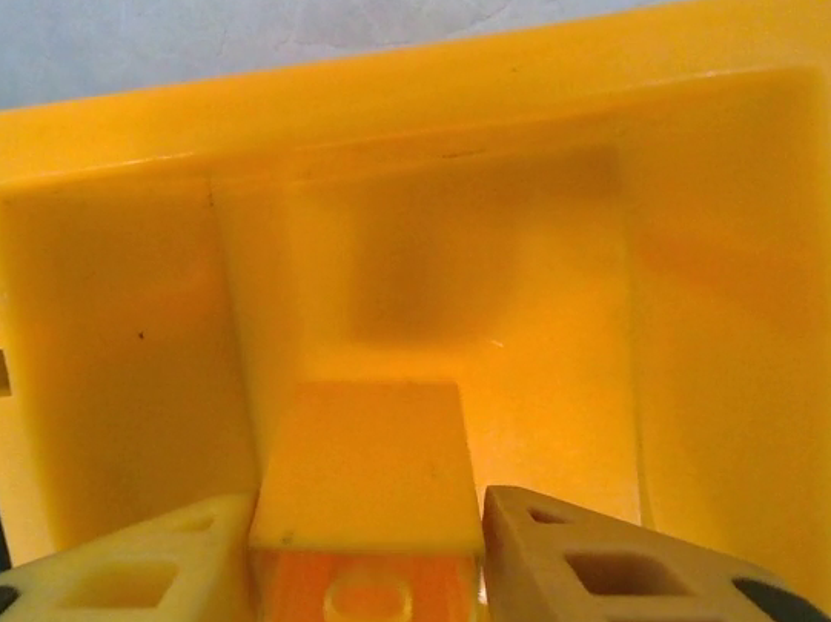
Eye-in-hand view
> From the tips of the fingers, how far forward along the approach axis is the small yellow-orange open plastic bin at (x=89, y=355)? Use inches.
0.6 inches or so.
> In the left-right direction, how far is the small yellow-orange open plastic bin at (x=89, y=355) from the fingers? Use inches.
About 1.8 inches left.
> Figure out the distance from the fingertips to the yellow-orange studded plastic brick at (x=364, y=463). Use inches.
About 0.4 inches.
